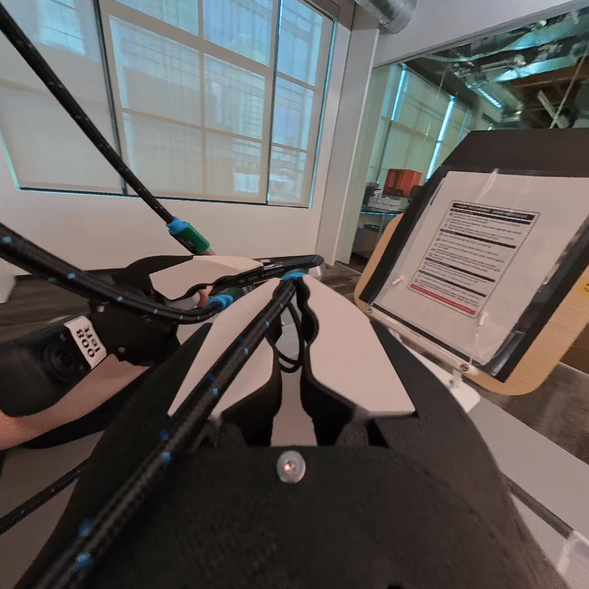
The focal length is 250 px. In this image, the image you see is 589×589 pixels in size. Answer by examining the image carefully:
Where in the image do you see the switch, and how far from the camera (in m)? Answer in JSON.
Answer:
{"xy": [274, 271], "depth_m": 0.190}

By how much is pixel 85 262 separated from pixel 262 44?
280.3 cm

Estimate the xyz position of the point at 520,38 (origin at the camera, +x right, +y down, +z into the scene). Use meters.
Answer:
(2.264, -2.569, 2.480)

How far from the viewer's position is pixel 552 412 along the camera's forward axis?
1.516m

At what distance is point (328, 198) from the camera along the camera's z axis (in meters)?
3.563

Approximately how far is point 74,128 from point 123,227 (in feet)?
2.679

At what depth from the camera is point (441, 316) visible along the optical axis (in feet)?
1.434

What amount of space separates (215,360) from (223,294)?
0.350 ft

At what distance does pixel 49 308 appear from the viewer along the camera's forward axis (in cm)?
183.6

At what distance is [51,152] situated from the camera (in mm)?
1999

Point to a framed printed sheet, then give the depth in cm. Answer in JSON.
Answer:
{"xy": [471, 271], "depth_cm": 41.7}

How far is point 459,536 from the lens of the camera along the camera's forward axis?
0.135ft

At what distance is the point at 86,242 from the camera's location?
90.41 inches

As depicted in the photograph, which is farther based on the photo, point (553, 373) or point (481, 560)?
point (553, 373)

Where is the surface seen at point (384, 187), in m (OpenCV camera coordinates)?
(1.406, -1.680, 3.873)

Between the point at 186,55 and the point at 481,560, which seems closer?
the point at 481,560

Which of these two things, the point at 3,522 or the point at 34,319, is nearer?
the point at 3,522

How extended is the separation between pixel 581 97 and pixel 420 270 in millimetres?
6784

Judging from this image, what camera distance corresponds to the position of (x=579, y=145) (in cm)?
38.3

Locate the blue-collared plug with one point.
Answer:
(294, 275)
